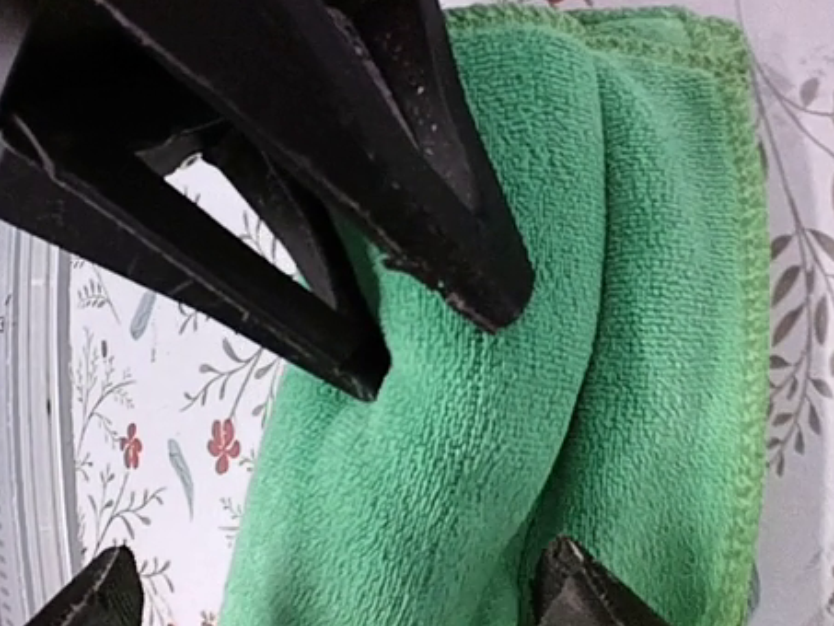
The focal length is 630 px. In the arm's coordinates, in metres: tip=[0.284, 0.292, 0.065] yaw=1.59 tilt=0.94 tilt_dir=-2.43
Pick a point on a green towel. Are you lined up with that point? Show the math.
Green towel: pixel (599, 422)
Where the gripper would land, going straight down: (338, 577)
Offset right in the picture: about 0.032 m
Offset up in the picture: about 0.023 m
Picture right, in the arm's axes = (cos(yaw), sin(yaw)) = (cos(1.59), sin(1.59)) = (-0.019, 1.000)
Picture up, in the arm's axes = (-sin(yaw), cos(yaw)) = (-1.000, -0.019)
Move = offset right * picture right + offset up * picture up = 0.032 * (-0.019, 1.000) + 0.023 * (-1.000, -0.019) = (-0.024, 0.032) m
Goal = tip + move = (0.284, 0.292) + (-0.024, 0.032) = (0.260, 0.324) m
Length of the move = sqrt((-0.024)^2 + 0.032^2) = 0.040 m
Lined up (within 0.02 m)? 0.040 >= 0.02, so no
